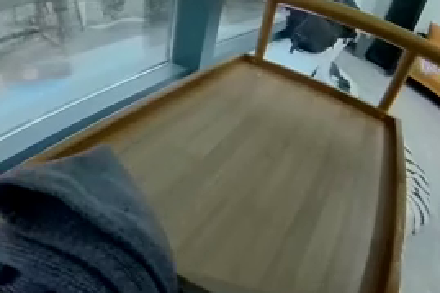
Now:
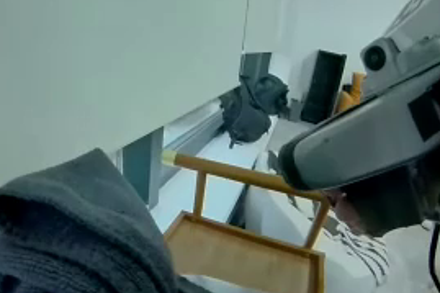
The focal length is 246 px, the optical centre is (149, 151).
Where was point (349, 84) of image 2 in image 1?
[424, 32]
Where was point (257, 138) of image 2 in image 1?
[321, 50]
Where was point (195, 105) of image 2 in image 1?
out of view
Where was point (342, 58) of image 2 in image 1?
[422, 1]
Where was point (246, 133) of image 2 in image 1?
[310, 39]
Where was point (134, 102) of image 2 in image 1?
out of view
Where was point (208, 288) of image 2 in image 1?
on the gripper
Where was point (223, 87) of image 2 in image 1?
out of view
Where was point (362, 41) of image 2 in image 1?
out of view
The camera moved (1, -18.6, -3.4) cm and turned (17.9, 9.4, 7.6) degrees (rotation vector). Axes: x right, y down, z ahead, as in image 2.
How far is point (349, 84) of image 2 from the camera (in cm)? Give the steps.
Same point in image 1: (424, 32)
Lens distortion: too large to triangulate
Depth ≈ 283.3 cm
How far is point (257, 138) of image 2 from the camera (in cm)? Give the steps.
Same point in image 1: (321, 50)
Lens distortion: too large to triangulate
Depth ≈ 151.5 cm
